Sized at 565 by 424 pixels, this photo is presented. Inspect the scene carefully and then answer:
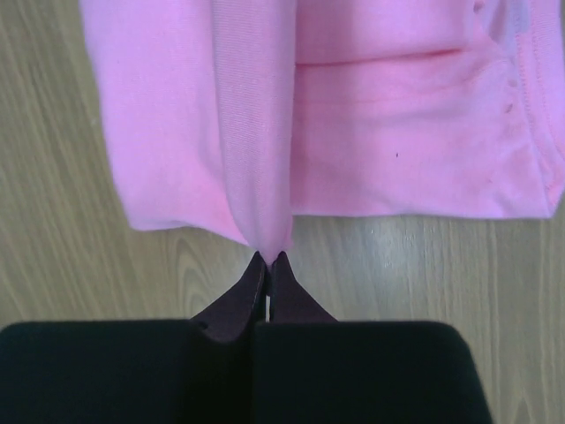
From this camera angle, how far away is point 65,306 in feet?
0.872

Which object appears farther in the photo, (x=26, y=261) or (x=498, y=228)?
(x=26, y=261)

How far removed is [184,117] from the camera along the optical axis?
0.665 ft

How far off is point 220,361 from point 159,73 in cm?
19.1

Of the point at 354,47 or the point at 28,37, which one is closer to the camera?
the point at 354,47

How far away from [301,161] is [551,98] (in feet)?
0.427

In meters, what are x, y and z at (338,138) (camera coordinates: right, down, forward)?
(0.030, -0.043, 0.196)

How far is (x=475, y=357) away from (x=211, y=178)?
8.06 inches

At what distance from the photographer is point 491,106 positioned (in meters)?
0.178

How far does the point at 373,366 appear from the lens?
0.103 feet

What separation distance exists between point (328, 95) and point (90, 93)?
0.484ft

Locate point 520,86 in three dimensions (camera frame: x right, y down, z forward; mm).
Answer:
(119, -65, 174)

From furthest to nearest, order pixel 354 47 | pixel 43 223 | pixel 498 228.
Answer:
pixel 43 223
pixel 498 228
pixel 354 47

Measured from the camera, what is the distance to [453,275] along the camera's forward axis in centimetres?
21.3

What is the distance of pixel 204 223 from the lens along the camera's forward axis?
0.214m

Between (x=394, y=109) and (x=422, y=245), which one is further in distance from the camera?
(x=422, y=245)

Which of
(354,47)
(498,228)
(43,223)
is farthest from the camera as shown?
(43,223)

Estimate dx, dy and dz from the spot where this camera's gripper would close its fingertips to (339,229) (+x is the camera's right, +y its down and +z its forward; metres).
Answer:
(0.039, -0.010, 0.067)

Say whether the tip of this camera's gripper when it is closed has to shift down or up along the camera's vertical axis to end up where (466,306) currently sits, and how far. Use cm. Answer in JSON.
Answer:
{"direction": "down", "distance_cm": 3.9}

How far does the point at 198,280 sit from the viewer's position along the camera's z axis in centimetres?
24.1

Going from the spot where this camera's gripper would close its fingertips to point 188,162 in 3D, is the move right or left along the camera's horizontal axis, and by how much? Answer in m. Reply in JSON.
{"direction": "left", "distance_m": 0.052}

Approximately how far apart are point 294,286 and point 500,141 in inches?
5.83

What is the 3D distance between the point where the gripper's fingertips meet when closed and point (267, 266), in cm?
2.2

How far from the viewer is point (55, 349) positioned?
0.108 feet

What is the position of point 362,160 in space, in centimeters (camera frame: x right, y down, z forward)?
(4.4, -3.1, 19.7)

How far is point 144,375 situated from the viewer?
0.102ft

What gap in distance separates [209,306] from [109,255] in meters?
0.189
